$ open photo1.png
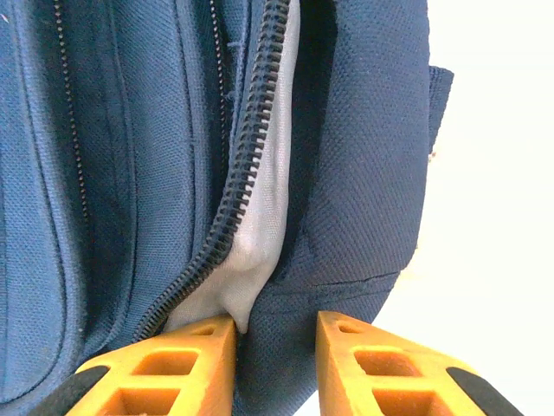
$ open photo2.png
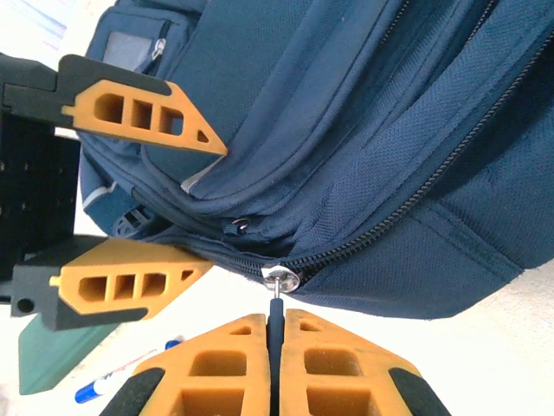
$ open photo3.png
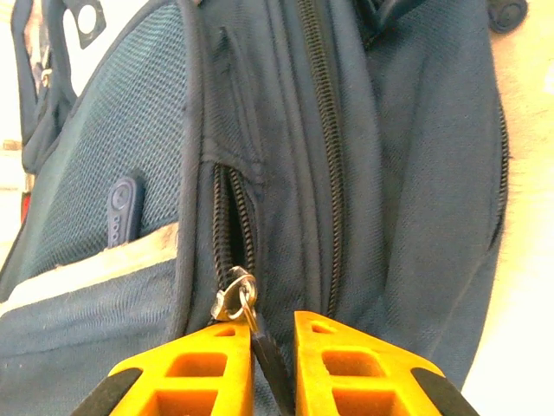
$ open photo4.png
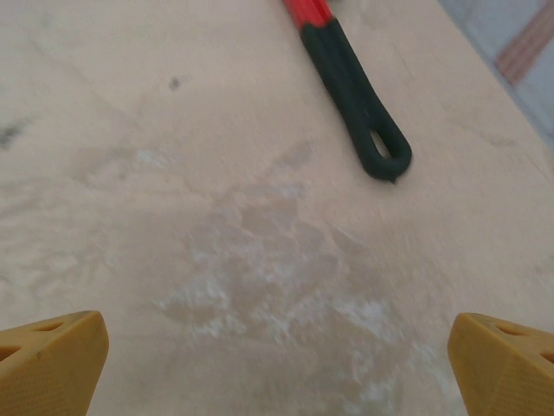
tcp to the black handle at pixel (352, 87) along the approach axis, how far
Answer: About 14.1 centimeters
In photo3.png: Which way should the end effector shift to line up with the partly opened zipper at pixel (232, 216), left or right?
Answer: Left
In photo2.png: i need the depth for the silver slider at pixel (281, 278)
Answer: About 10.8 centimeters
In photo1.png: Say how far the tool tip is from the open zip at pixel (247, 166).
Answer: About 4.8 centimeters
